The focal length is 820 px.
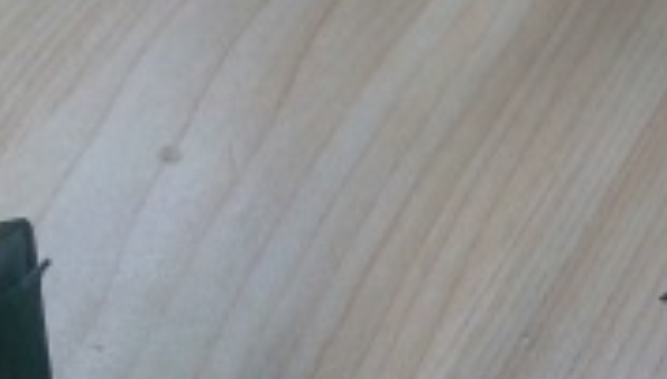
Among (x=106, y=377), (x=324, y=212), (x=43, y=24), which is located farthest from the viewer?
(x=43, y=24)

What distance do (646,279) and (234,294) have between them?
2.96 inches

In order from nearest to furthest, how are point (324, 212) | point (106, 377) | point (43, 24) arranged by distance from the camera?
point (106, 377) → point (324, 212) → point (43, 24)

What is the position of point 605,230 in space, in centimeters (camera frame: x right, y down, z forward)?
(5.1, 0.8, 15.5)

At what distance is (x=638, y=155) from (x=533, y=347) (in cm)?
5.0

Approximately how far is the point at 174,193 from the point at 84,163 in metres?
0.019

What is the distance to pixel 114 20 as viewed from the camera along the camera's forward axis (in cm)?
17.6

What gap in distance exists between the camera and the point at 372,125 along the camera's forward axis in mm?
165

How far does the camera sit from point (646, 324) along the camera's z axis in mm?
144

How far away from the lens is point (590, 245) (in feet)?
0.502

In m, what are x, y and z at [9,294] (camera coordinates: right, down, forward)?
(-0.034, 0.011, 0.084)

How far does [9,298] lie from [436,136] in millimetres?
100

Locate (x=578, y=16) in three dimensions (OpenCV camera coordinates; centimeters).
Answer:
(5.4, -3.8, 18.7)

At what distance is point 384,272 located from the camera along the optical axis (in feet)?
0.481

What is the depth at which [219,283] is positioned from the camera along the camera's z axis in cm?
14.3

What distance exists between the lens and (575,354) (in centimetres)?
14.0

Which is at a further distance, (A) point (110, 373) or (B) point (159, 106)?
(B) point (159, 106)

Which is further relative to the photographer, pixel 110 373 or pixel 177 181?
pixel 177 181

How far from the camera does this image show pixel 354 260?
147mm

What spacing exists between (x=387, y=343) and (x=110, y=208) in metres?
0.057

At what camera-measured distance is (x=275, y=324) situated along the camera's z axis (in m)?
0.139

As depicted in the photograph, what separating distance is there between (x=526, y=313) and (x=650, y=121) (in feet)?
0.178

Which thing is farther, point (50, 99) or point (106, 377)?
point (50, 99)
